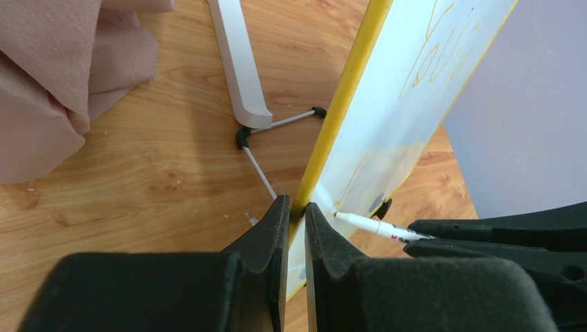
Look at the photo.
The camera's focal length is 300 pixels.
### L/R offset to the white marker from the tips? Tell me briefly.
It's 6.0 centimetres right.

### You're trying to reach the whiteboard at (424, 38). Move left or right? Tell me briefly.
Right, I think.

### Is the pink cloth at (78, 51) leftwards compared to the claw? (yes/no)
Yes

